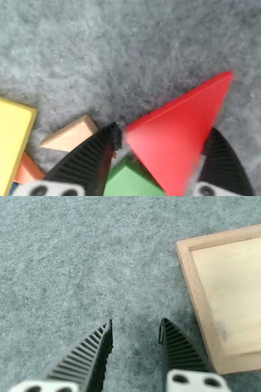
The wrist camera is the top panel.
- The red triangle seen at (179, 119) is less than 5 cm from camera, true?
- no
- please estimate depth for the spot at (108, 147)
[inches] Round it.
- 4 in
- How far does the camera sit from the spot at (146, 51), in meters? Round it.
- 0.10 m
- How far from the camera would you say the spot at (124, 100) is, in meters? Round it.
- 0.11 m
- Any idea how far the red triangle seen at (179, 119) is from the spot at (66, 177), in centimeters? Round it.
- 7 cm
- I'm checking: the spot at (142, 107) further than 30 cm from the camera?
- no
